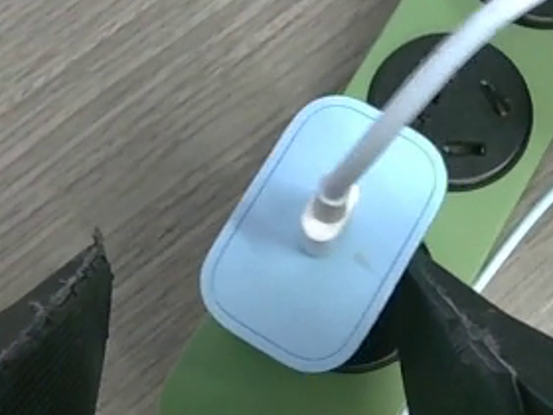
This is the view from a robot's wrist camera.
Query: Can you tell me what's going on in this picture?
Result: A light blue charger with a white cable is plugged into a green power strip on a wood-grain surface, with dark gripper fingers at the lower edges.
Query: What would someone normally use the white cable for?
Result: It carries power from the charger to a device.
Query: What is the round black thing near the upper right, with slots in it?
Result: a power socket
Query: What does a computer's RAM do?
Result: It temporarily holds the data and programs the computer is currently using.
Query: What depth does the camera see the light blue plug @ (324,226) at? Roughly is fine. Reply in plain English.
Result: From the look of it, the light blue plug @ (324,226) is 5 inches from the camera.
